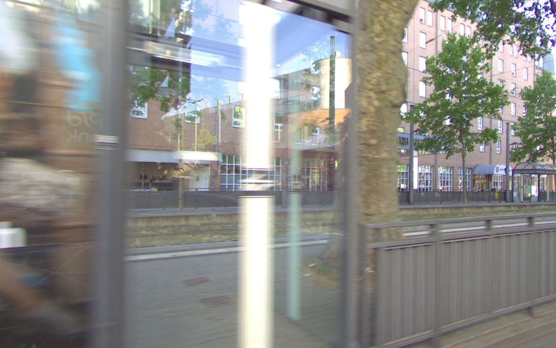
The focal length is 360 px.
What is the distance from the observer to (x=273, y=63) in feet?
7.08

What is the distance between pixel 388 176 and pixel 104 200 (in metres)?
3.97

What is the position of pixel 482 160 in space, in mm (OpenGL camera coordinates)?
(27832, 1816, -47613)

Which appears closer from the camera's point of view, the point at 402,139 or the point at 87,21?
the point at 87,21

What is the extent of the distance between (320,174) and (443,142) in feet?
39.1

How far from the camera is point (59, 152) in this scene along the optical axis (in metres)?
1.61

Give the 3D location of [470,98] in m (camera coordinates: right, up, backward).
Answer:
(13.15, 4.90, -24.01)

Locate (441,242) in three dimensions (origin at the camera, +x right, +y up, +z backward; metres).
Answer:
(3.31, -1.33, -7.11)

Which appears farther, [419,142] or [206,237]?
[419,142]

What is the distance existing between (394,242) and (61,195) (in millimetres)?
4275

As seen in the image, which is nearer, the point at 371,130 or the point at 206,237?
the point at 371,130

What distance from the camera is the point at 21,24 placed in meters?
1.51

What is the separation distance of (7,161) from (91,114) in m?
0.35

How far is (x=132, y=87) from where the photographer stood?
183cm

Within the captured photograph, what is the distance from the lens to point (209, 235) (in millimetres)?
10041

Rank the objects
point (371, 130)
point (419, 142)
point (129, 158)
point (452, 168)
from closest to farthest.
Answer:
point (129, 158) → point (371, 130) → point (419, 142) → point (452, 168)

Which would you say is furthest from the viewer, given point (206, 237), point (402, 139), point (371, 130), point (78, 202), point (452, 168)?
point (452, 168)

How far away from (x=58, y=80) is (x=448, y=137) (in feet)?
88.9

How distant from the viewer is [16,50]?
1478 mm

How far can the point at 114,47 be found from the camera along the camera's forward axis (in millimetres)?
1653

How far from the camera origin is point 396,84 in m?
4.80

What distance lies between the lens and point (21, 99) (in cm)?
153

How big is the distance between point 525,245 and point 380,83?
2.48 m
